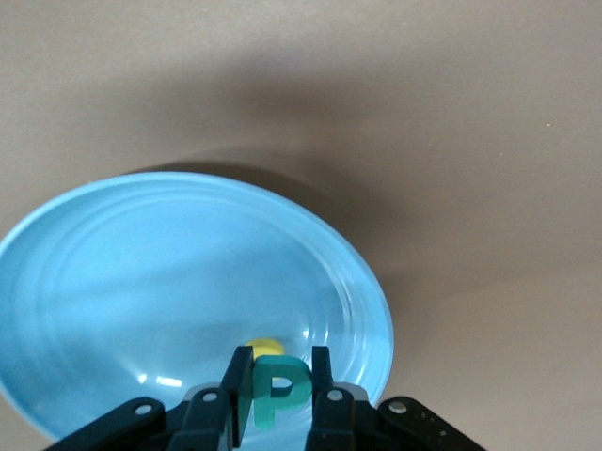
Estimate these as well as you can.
### distance from the surface at x=570, y=303 to the surface at x=467, y=130, in cm?
About 12.6 cm.

### Seen from the camera, which is farther off, the surface at x=85, y=433 or the surface at x=465, y=319?
The surface at x=465, y=319.

### Estimate the camera's range to the surface at x=570, y=303. Answer in cm.
About 20.7 cm.

### What is the depth value of the surface at x=403, y=271, in cm?
About 19.2 cm.

### Tell me the distance from the viewpoint to the surface at x=213, y=278. Answer in cm.
About 18.3 cm.

### Between the surface at x=85, y=433 and the surface at x=380, y=239, how far is it, in cm?
About 13.9 cm.

### I need the actual distance from the surface at x=465, y=319 to the surface at x=403, y=271, not the on-screen one. Answer in cm.
About 5.3 cm.

